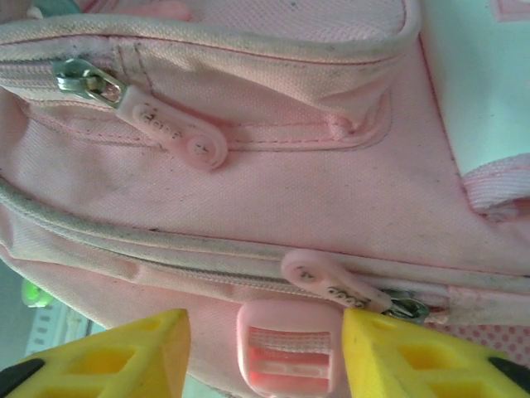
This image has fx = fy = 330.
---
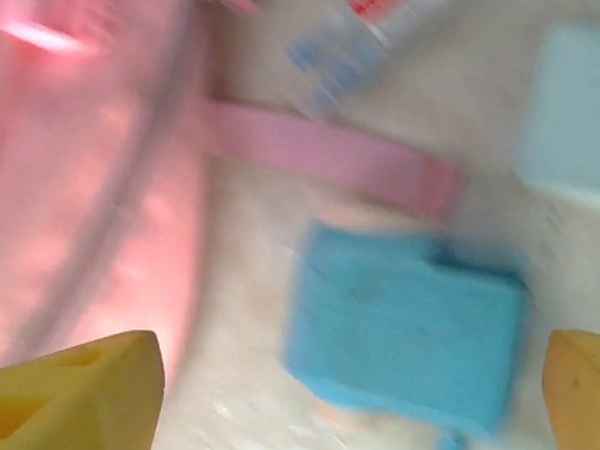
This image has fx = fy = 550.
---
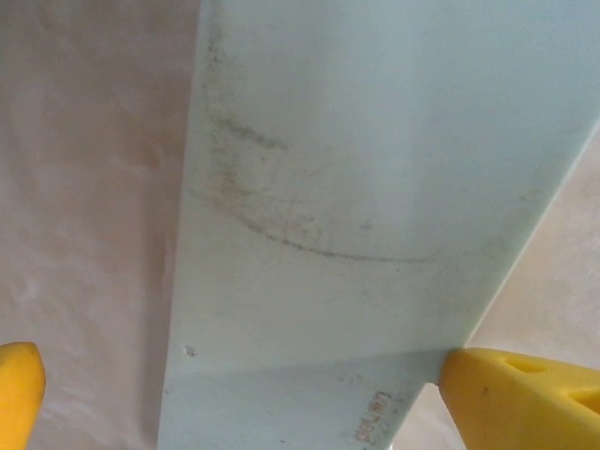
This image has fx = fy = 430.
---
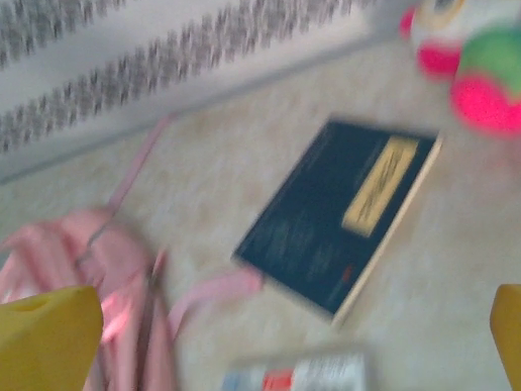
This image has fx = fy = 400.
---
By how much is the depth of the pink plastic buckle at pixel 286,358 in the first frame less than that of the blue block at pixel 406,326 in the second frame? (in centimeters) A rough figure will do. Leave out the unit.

8

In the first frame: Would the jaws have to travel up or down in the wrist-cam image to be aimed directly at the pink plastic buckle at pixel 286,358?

down

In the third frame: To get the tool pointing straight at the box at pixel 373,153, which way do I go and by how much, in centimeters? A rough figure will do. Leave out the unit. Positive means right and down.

(2, -4)

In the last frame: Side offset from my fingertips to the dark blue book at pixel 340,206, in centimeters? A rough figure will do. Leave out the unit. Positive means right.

4

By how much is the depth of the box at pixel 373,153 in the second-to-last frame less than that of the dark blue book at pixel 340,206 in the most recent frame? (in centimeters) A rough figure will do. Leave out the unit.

28

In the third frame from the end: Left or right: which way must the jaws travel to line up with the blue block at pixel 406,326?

right

